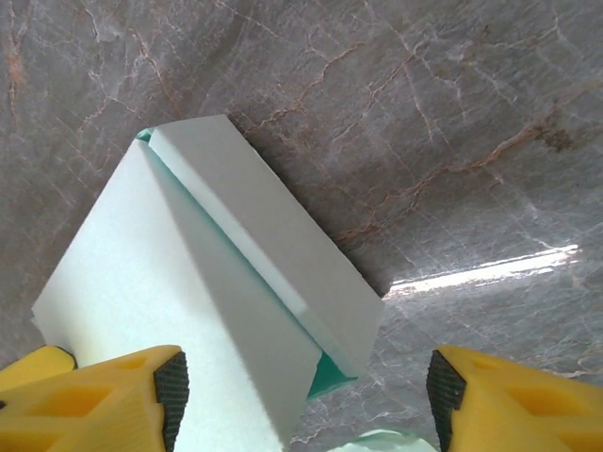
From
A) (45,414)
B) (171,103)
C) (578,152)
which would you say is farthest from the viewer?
(171,103)

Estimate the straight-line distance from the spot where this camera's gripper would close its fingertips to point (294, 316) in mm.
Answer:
33

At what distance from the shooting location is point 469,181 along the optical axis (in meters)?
0.123

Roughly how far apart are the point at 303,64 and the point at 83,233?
105 millimetres

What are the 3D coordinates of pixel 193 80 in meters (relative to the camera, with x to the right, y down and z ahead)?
(-0.045, -0.057, 0.148)

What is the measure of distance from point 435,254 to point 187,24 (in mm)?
128

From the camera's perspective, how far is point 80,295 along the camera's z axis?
0.153 meters

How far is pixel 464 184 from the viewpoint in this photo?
0.409ft

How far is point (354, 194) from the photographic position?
0.141 metres

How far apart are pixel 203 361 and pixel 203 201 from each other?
0.051m

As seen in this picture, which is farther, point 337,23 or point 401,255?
point 401,255

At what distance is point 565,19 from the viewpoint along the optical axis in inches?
3.86

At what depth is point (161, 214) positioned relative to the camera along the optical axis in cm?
11.6

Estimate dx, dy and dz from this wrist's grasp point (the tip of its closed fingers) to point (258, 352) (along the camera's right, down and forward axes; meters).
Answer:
(-0.015, 0.005, 0.020)

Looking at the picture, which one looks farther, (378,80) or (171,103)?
(171,103)

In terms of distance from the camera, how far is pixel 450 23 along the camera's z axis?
0.108m

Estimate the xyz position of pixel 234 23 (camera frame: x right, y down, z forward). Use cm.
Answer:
(-2.6, -7.2, 13.2)

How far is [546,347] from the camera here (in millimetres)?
137

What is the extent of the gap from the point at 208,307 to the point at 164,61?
0.337ft

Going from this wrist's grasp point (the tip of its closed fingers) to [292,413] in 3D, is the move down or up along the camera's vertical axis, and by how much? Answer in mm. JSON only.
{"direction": "down", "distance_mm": 23}

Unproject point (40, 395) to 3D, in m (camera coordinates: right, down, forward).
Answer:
(-0.047, 0.031, 0.065)

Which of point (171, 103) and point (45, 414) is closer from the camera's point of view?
point (45, 414)

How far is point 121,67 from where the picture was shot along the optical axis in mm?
158

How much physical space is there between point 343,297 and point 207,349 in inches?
2.00

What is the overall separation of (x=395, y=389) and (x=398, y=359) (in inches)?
0.74

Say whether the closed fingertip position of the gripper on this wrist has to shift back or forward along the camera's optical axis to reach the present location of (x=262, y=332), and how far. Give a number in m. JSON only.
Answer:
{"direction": "forward", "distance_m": 0.023}

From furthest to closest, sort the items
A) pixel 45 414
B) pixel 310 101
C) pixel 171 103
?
pixel 171 103 > pixel 310 101 > pixel 45 414
